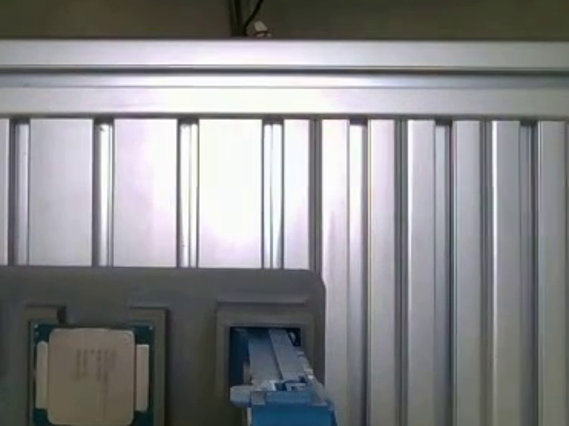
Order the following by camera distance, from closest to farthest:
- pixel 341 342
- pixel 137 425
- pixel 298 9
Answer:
pixel 137 425
pixel 341 342
pixel 298 9

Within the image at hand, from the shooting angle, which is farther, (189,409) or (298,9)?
(298,9)

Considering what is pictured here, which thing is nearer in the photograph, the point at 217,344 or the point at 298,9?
the point at 217,344

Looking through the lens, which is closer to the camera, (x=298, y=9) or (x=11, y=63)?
(x=11, y=63)

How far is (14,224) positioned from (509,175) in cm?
23.3

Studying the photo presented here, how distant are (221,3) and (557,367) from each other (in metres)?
0.975

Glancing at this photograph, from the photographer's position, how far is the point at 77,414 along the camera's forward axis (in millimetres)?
249

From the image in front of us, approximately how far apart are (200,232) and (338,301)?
71mm

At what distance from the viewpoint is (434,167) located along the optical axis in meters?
0.289

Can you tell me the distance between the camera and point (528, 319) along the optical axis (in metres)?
0.288

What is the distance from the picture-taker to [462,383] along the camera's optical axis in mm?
284

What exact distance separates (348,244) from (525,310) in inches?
3.46

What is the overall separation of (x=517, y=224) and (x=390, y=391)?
0.098 metres

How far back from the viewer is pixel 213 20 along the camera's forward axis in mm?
1111

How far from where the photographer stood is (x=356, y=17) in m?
1.120

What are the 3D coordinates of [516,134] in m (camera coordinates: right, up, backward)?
(0.109, 0.037, -0.292)

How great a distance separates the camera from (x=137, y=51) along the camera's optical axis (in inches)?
10.94

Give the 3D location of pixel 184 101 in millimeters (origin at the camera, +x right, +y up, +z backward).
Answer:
(-47, 52, -280)

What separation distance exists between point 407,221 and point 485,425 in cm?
10.1

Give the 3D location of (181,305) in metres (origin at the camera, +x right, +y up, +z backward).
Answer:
(-0.046, -0.041, -0.266)

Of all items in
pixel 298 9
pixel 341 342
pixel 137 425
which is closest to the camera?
pixel 137 425

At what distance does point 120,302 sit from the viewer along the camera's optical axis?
0.265 m

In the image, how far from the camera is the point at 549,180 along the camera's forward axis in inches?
11.51
